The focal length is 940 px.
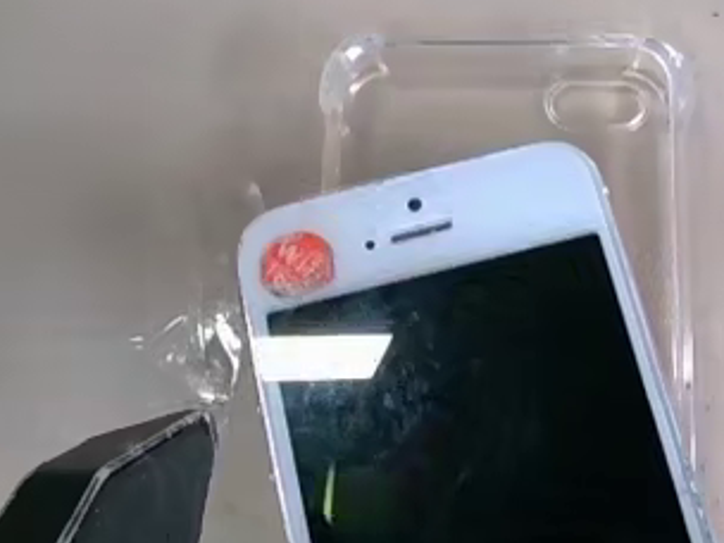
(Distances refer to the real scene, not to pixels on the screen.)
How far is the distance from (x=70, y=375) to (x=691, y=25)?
12.3 cm

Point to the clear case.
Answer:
(501, 89)

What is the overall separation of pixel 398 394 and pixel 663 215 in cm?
5.6

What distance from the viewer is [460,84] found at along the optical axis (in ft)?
0.550

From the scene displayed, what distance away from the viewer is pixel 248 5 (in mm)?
177

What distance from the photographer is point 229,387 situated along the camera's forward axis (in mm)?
154

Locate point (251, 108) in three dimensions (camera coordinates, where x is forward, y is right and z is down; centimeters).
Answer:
(17.0, -1.9, -2.8)

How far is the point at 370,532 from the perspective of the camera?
128mm

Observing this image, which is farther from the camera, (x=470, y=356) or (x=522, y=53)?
(x=522, y=53)

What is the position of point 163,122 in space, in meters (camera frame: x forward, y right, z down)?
(0.171, -0.034, -0.026)

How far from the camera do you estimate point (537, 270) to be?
13.8cm

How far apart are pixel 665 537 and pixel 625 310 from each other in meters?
0.033

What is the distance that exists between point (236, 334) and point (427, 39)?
0.063 meters

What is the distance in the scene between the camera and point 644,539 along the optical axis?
12.3 centimetres

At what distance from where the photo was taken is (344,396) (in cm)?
13.5

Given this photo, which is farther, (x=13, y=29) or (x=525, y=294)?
(x=13, y=29)

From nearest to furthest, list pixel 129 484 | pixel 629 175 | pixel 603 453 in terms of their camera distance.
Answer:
1. pixel 129 484
2. pixel 603 453
3. pixel 629 175

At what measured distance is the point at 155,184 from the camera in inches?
6.58
